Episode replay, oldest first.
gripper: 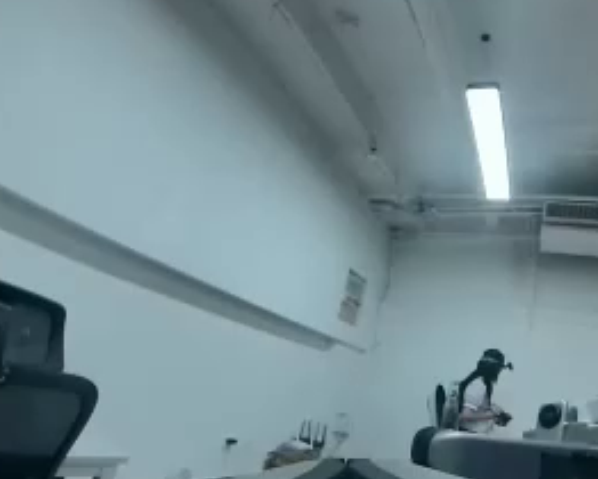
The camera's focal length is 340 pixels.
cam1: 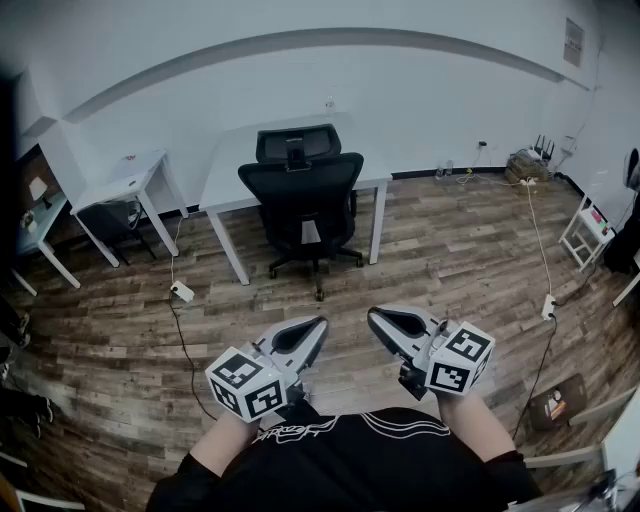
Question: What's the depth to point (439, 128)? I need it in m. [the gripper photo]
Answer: 2.64 metres

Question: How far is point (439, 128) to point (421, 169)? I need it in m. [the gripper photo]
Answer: 0.55 metres

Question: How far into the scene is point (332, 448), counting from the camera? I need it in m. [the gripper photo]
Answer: 3.11 metres

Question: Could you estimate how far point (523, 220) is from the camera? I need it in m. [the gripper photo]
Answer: 3.11 metres

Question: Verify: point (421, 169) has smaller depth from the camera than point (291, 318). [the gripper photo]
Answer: nope

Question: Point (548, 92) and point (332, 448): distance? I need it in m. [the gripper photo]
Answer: 3.69 metres

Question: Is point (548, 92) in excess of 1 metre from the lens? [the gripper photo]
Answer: yep

